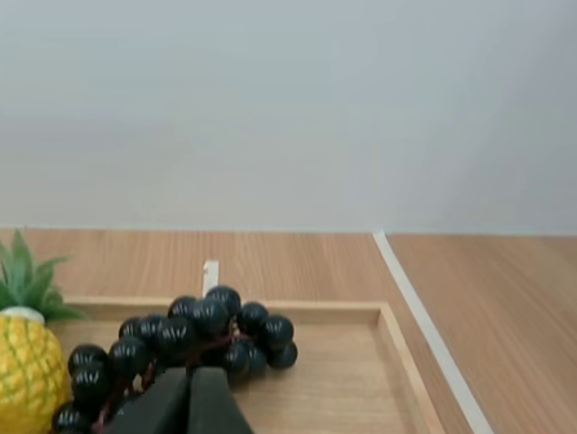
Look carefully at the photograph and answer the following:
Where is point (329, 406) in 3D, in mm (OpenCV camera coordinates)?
(24, 112, 290)

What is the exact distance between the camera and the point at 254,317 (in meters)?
0.30

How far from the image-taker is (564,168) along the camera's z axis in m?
0.51

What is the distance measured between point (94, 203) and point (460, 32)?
1.175 ft

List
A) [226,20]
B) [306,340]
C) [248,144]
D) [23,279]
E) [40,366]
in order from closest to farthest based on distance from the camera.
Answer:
[40,366] < [23,279] < [306,340] < [226,20] < [248,144]

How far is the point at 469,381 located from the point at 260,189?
0.820 feet

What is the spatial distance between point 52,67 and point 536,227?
488 mm

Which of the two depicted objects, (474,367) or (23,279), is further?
(474,367)

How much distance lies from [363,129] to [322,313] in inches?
7.47

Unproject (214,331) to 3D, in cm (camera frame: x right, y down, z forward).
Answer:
(-3.9, 6.0, 25.7)

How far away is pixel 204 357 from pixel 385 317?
14.1cm

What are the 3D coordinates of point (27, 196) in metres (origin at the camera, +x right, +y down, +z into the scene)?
(-0.249, -0.019, 0.461)

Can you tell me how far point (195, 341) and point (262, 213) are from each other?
25.4 cm

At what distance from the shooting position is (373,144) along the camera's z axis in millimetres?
474

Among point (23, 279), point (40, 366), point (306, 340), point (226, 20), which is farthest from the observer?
point (226, 20)

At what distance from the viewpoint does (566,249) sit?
514mm

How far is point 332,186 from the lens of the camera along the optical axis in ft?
1.60

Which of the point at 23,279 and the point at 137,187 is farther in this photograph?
the point at 137,187

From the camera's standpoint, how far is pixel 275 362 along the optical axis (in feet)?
0.96

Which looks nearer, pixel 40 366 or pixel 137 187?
pixel 40 366

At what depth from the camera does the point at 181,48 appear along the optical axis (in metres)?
0.42

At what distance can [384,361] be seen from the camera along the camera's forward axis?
0.33 m

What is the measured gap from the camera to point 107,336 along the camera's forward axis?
32.8cm
